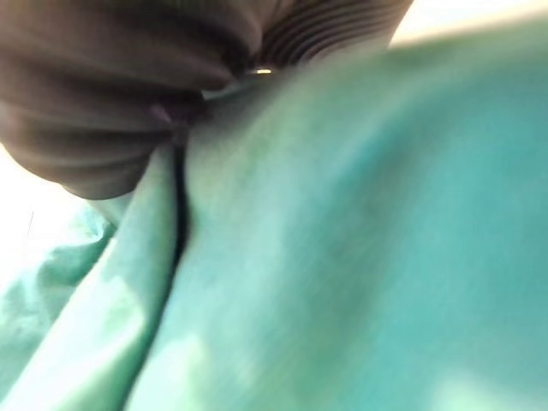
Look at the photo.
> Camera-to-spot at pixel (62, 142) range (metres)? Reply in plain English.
The spot at pixel (62, 142) lies at roughly 0.070 metres from the camera.
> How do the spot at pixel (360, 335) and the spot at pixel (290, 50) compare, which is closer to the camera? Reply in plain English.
Depth-wise, of the spot at pixel (360, 335) and the spot at pixel (290, 50), the nearer is the spot at pixel (360, 335).
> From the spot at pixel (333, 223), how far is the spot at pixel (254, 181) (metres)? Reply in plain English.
The 3D distance between the spot at pixel (333, 223) and the spot at pixel (254, 181) comes to 0.023 metres.
